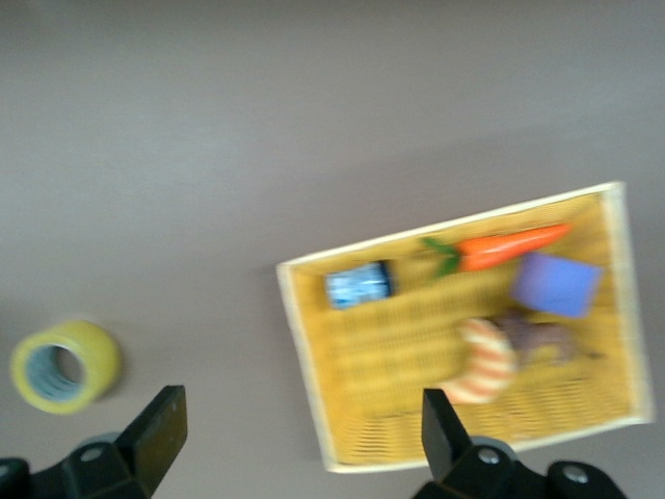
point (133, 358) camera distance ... 55.8 cm
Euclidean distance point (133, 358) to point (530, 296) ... 52.9 cm
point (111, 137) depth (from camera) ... 51.9 cm
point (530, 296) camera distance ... 47.7 cm
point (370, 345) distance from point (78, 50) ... 53.5 cm
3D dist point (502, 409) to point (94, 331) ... 55.9 cm
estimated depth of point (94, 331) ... 54.4 cm
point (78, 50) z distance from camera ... 50.6 cm
